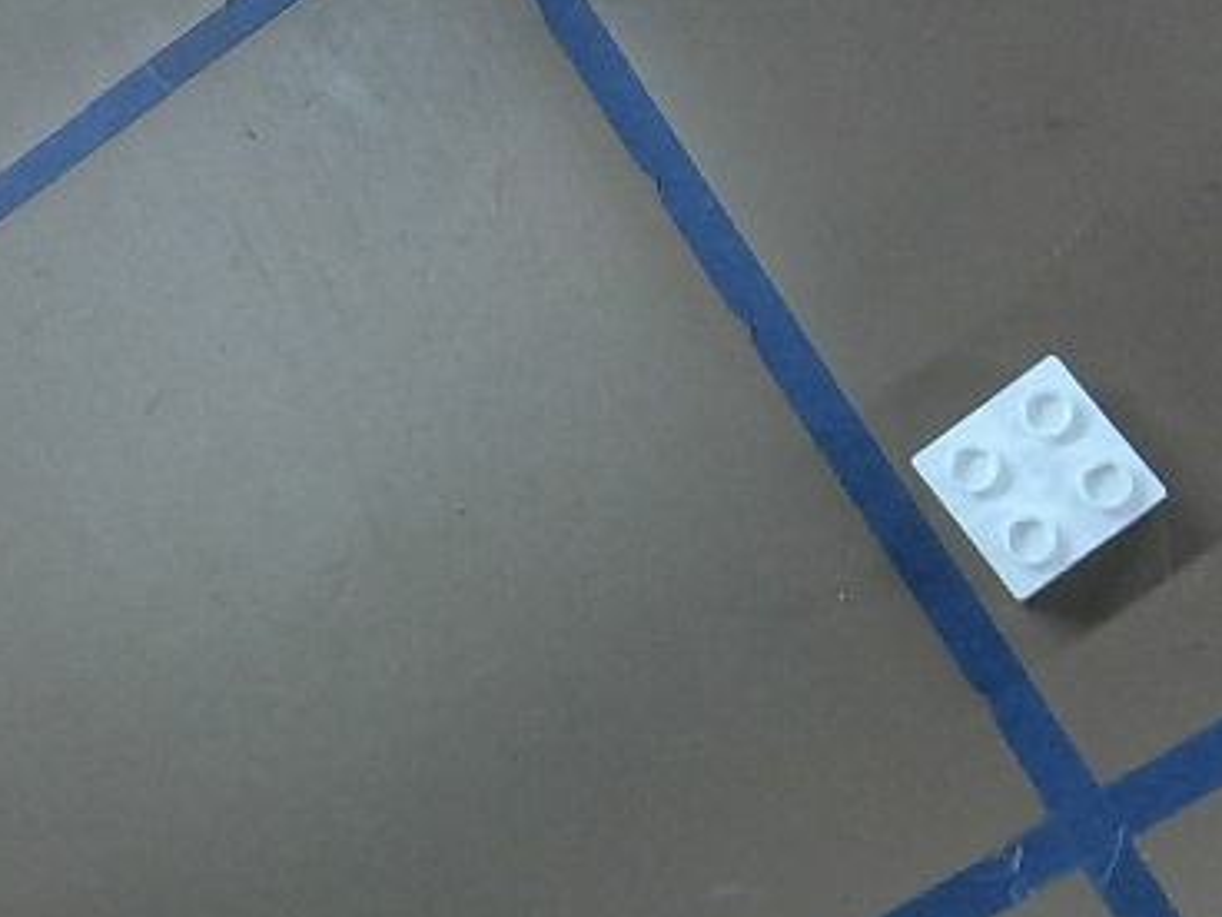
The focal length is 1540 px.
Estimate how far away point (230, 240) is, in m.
0.341
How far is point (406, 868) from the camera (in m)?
0.315
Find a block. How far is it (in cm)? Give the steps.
Pixel: (1037, 470)
Edges: (984, 405), (1095, 550)
Size in pixels = sqrt((1095 - 984)^2 + (550 - 405)^2) = 183 px
True size: about 3.2 cm
Depth = focal length * true size / size in pixels = 1540 * 3.2 / 183 = 26.9 cm
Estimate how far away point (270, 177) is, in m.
0.340
